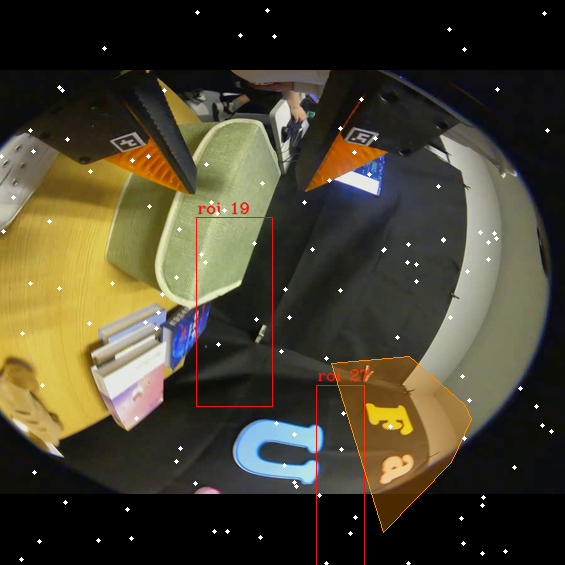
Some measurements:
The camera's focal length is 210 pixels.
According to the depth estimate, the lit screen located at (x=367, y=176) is 82.3 centimeters from the camera.
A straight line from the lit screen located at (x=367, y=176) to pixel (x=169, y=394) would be 133.1 centimeters long.
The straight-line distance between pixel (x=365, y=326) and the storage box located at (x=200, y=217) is 115.4 centimeters.
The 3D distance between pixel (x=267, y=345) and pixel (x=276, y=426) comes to 54.6 centimeters.
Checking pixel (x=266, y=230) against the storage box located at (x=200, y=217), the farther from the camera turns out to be pixel (x=266, y=230).
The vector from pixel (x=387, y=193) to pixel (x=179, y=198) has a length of 119.1 centimeters.
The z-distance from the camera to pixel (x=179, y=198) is 19.1 centimeters.
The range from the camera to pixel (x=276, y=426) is 56.0 centimeters.
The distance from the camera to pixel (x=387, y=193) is 99.5 centimeters.
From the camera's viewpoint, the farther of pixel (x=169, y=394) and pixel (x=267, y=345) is pixel (x=267, y=345).
